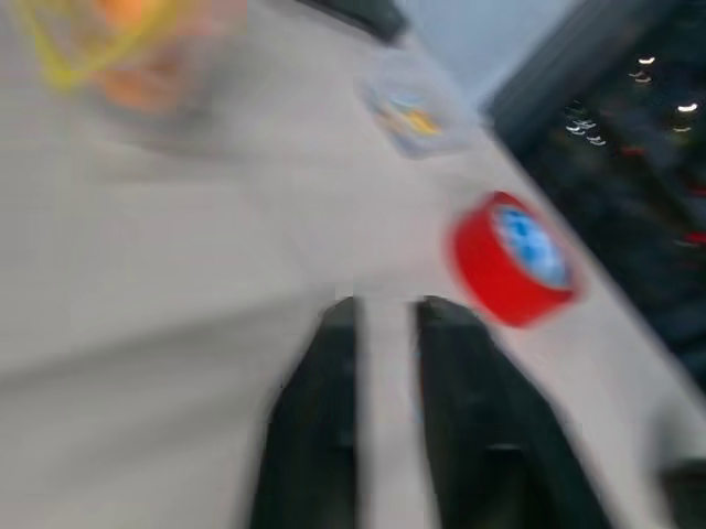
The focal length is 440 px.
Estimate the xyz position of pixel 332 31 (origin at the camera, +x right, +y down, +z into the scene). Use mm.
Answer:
(-17, -259, 474)

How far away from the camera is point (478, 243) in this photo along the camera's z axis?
13.51 inches

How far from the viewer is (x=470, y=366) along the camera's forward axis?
70mm

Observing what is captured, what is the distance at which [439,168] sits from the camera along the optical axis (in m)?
0.42

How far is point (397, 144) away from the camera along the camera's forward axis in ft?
1.33

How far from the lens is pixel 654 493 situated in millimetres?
322

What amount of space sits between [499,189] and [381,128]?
0.513 ft

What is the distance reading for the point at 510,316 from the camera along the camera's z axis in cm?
33.2

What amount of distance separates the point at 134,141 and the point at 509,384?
0.23m

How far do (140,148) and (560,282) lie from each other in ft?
1.02

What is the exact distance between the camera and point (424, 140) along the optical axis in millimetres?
411

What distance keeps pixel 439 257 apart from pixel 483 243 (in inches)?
1.40

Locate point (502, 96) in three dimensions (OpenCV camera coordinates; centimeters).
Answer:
(25.2, -27.6, 70.0)

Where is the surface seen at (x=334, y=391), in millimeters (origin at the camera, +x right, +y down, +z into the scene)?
(-2, 19, 67)

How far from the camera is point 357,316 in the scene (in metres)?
0.09

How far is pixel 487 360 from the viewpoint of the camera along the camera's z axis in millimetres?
72

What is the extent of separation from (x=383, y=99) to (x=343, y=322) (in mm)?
387

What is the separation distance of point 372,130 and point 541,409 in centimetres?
36.2
